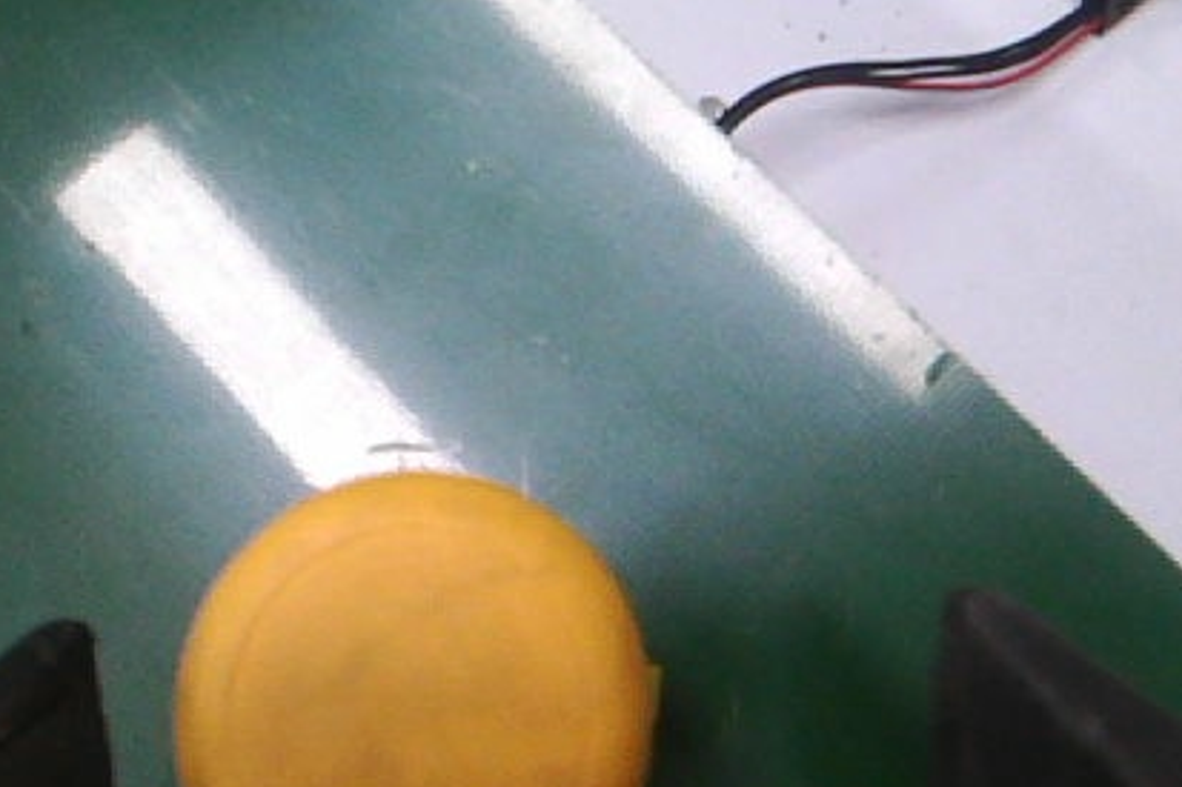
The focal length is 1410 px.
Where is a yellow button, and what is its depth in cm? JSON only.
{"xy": [416, 679], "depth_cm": 11.4}
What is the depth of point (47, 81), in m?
0.20
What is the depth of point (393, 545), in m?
0.12
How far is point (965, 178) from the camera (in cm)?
26.8
